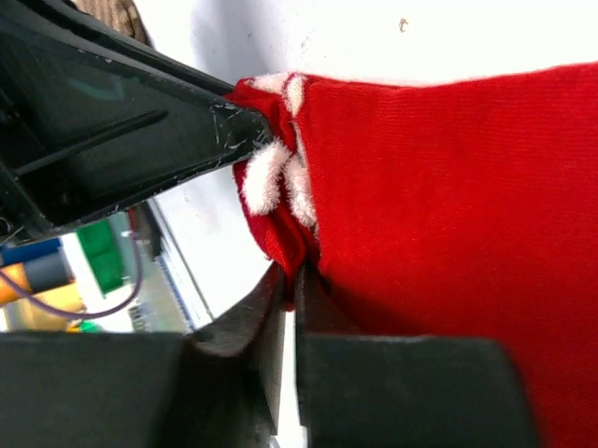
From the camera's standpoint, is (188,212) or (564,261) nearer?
(564,261)

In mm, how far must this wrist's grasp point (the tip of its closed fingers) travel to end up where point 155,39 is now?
177

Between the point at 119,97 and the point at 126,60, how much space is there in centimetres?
1.2

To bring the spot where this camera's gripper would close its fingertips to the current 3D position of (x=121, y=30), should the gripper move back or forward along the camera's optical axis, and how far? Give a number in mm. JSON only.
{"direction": "forward", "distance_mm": 90}

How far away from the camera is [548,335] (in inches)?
2.85

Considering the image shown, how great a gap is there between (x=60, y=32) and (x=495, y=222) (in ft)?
0.427

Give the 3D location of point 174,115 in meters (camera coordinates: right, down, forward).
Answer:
(-0.044, -0.036, 0.122)

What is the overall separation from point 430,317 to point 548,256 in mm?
35

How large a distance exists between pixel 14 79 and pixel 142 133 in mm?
40

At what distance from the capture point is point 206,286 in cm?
31.0

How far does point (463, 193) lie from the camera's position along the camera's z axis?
79 millimetres

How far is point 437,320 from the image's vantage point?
0.094 m

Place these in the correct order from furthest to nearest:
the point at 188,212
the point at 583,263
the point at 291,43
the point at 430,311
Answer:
1. the point at 188,212
2. the point at 291,43
3. the point at 430,311
4. the point at 583,263

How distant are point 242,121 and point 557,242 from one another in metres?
0.096

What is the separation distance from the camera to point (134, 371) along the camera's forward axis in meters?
0.032

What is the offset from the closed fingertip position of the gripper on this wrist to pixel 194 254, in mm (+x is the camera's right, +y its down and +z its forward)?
(-89, 9, 162)

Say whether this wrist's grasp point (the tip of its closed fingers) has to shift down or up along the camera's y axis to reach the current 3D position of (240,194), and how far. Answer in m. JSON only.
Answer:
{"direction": "up", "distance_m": 0.029}

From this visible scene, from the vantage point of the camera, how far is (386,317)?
0.107 m

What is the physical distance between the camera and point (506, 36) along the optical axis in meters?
0.070

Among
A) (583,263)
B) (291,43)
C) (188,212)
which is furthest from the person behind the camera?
(188,212)

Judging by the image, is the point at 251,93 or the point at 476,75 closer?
the point at 476,75

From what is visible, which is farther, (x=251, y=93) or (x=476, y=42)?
(x=251, y=93)

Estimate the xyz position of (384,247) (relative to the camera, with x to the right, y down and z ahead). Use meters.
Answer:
(0.021, 0.007, 0.100)

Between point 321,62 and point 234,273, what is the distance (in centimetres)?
16.0

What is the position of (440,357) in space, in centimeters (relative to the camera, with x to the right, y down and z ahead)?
(1.2, 1.2, 3.2)

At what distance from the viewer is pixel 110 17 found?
241 mm

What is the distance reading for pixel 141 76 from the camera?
11.5 cm
